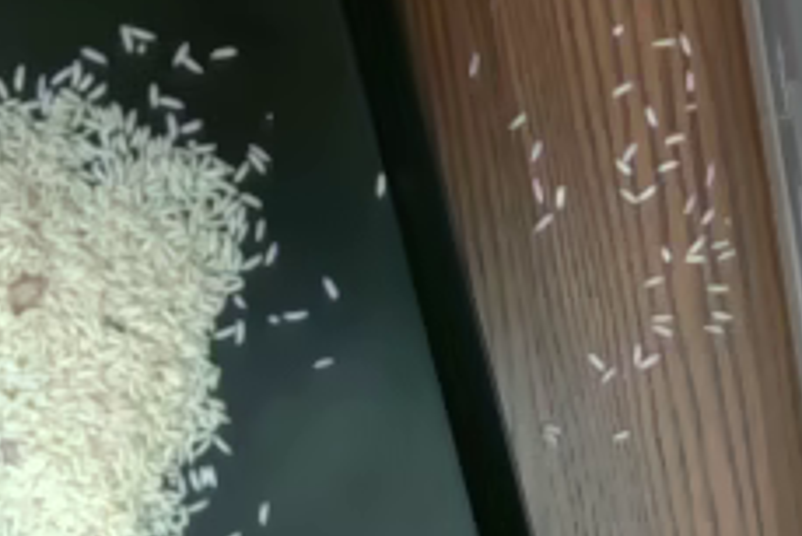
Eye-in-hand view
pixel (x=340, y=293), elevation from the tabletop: 0.0 cm
